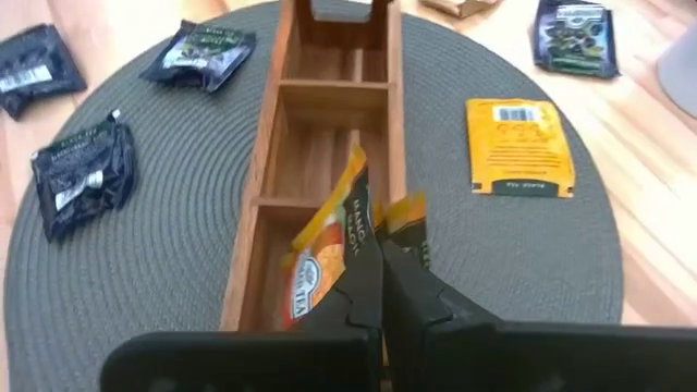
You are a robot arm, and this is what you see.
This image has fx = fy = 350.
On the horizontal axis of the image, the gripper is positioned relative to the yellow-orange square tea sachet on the left.
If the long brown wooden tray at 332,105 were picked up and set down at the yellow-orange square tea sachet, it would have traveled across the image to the right.
